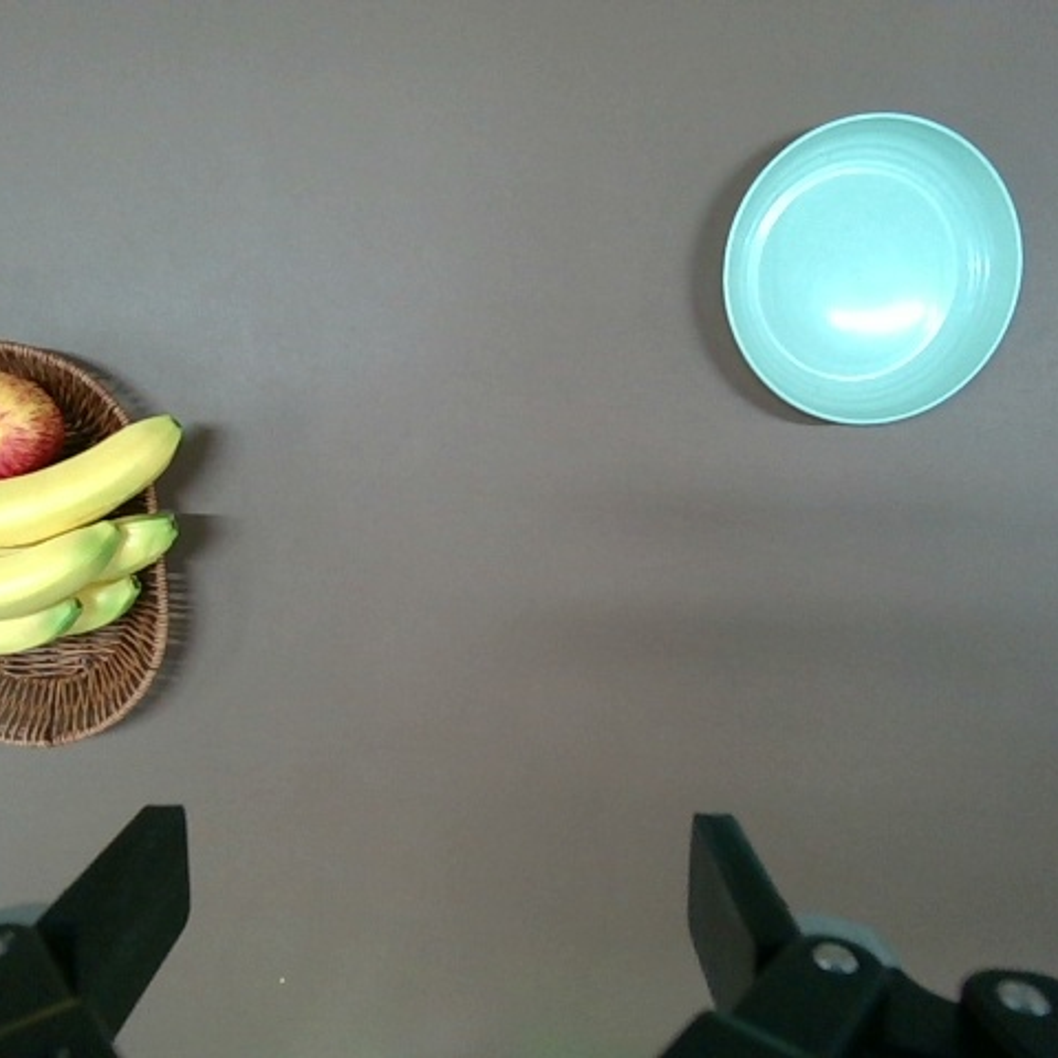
Q1. Let's figure out how wide the plate seen at (871, 263) is.
A) 295 millimeters B) 196 millimeters
A1. B)

